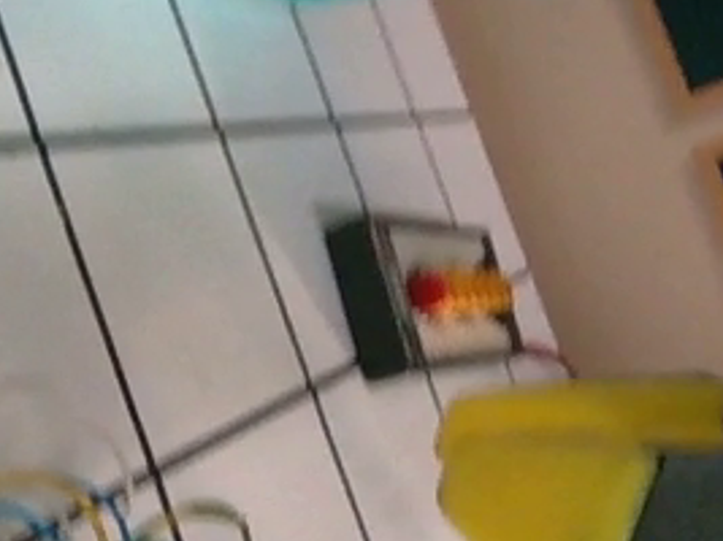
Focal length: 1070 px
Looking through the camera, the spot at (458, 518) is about 19 cm away.
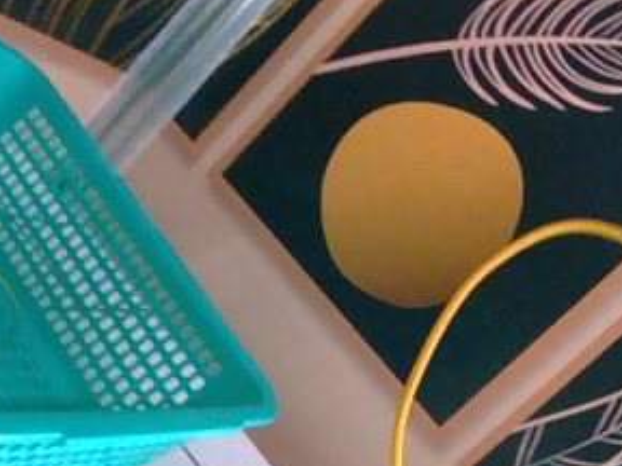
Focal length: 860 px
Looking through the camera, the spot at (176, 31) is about 80 cm away.
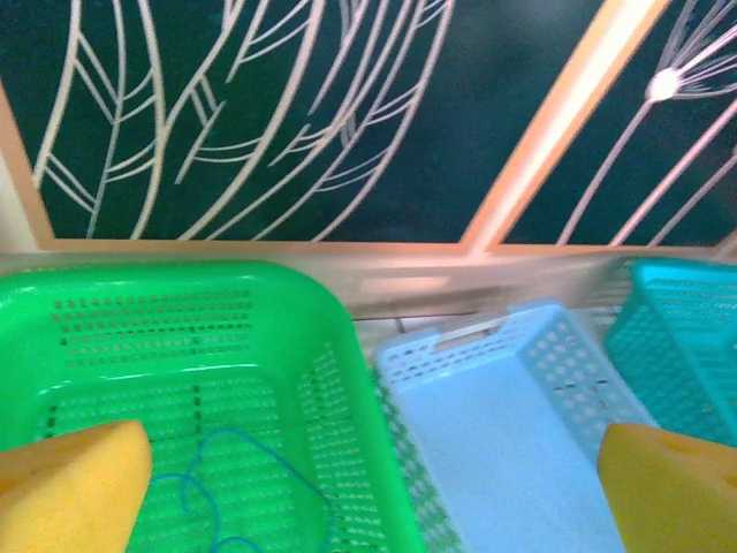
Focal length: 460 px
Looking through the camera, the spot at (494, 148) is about 33 cm away.
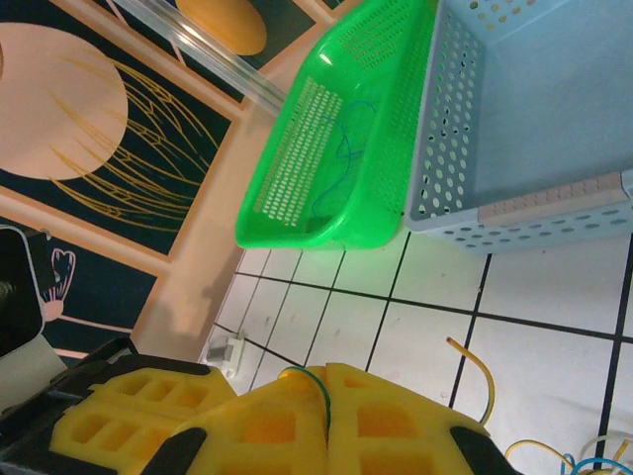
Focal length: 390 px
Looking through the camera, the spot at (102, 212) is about 69 cm away.
